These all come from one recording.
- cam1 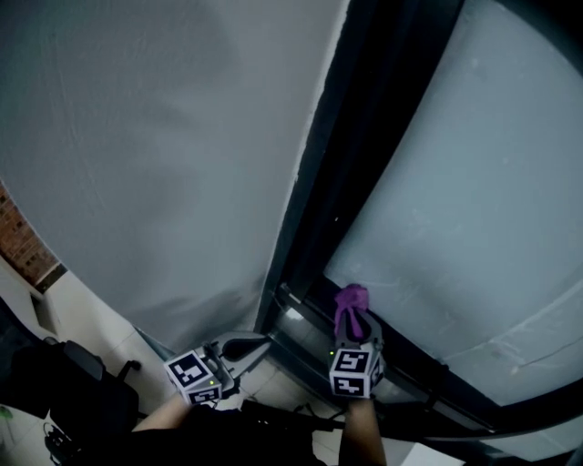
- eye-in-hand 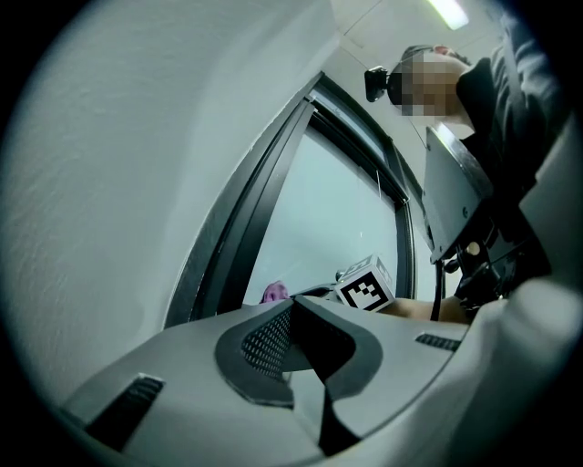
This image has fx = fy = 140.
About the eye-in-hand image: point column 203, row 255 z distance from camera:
0.179 m
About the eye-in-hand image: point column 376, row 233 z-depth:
0.599 m
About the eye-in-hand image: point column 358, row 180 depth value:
0.617 m
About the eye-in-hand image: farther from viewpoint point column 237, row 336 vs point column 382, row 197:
point column 382, row 197
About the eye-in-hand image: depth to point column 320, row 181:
0.473 m
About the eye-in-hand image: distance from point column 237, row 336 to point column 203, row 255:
0.162 m
